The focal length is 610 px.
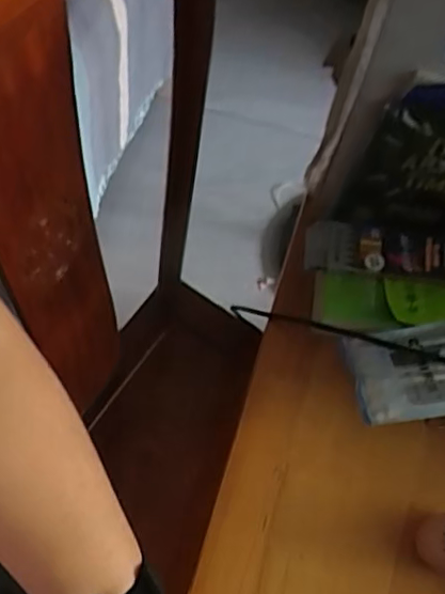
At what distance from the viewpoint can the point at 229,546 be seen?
0.531 m

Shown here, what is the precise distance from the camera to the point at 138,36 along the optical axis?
1.489 meters

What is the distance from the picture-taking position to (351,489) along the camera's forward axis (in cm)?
56.1

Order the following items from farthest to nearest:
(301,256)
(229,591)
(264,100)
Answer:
(264,100) > (301,256) > (229,591)

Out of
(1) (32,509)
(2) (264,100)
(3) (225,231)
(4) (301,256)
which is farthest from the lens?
(2) (264,100)

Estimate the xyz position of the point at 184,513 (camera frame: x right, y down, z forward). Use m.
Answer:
(-0.051, 0.297, 0.801)

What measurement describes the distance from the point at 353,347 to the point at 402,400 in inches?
2.66

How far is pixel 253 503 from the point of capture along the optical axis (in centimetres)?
54.9

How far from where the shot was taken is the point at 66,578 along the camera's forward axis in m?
0.283

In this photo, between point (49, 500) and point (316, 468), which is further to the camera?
point (316, 468)

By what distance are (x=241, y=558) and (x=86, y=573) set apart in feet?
0.908

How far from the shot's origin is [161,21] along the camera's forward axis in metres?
1.509

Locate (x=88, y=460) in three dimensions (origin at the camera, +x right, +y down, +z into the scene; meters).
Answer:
(-0.067, 0.082, 0.290)

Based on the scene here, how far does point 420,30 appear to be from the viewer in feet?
1.508

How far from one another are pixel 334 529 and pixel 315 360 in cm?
15.7

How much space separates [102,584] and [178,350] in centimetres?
65.4

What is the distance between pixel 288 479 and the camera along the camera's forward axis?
561 mm

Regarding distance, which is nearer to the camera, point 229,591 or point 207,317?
point 229,591

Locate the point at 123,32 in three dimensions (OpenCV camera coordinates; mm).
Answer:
(-208, -502, 1339)

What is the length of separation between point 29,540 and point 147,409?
613 mm

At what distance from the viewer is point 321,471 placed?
0.565m

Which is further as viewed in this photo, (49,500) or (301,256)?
(301,256)

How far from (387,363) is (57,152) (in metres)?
0.336
